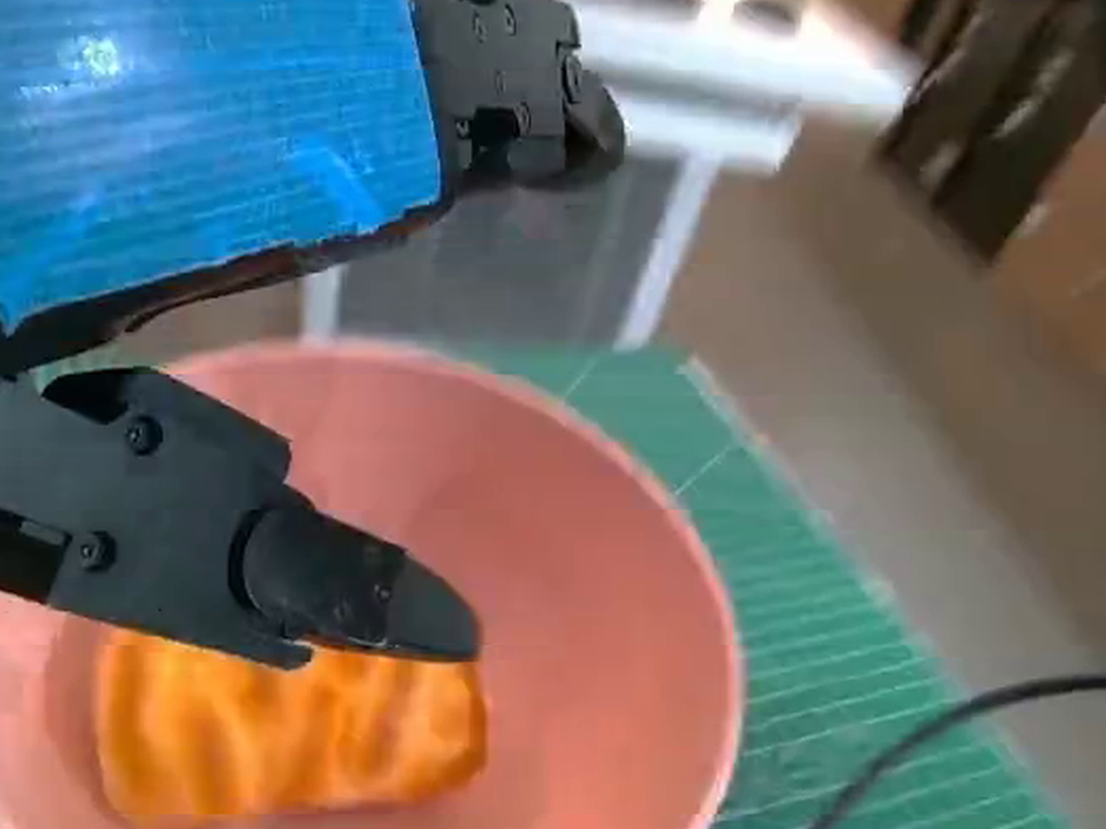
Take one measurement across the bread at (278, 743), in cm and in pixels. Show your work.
True span: about 10.1 cm
Edge pixels: (95, 728), (484, 760)
Span in pixels = sqrt((484 - 95)^2 + (760 - 728)^2) = 390 px
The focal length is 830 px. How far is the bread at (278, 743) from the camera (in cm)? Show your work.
Depth = focal length * true span / span in pixels = 830 * 10.1 / 390 = 21.5 cm
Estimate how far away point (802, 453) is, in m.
1.78
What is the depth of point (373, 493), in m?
0.30
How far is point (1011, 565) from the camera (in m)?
1.62
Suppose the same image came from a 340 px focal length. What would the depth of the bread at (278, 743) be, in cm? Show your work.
Depth = focal length * true span / span in pixels = 340 * 10.1 / 390 = 8.8 cm
